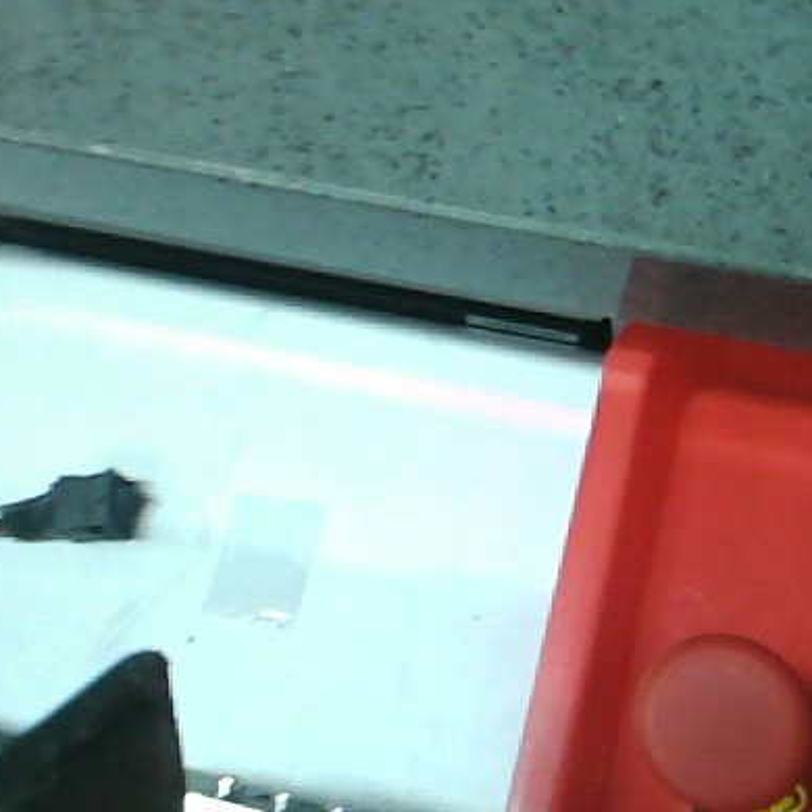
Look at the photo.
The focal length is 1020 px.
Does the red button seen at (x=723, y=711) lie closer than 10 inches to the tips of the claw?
yes

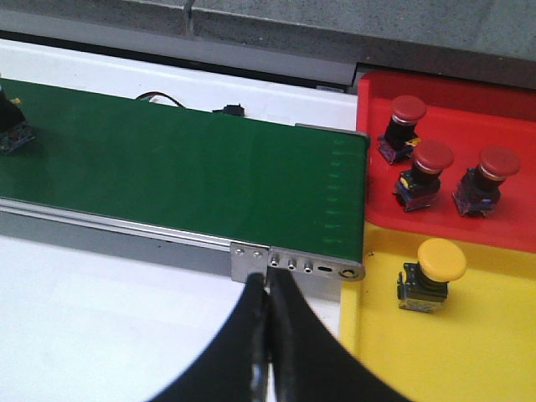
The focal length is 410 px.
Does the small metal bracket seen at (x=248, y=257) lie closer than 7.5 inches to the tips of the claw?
no

